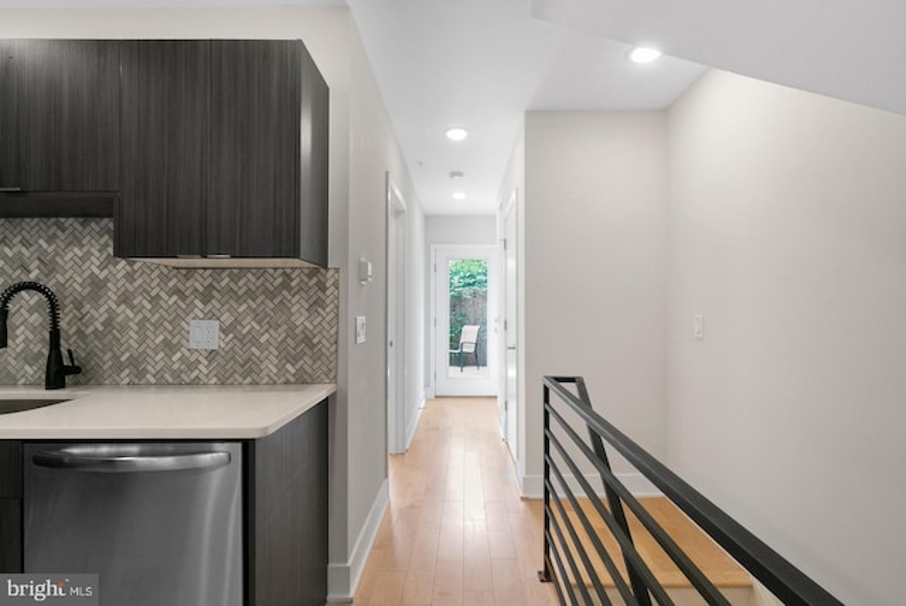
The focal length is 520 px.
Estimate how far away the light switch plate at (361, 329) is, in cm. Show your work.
Edge pixels: (360, 315), (360, 344)
Actual span ≈ 13.1 cm
Span in pixels = 344 - 315 = 29 px
Depth = focal length * actual span / span in pixels = 520 * 13.1 / 29 = 234.9 cm
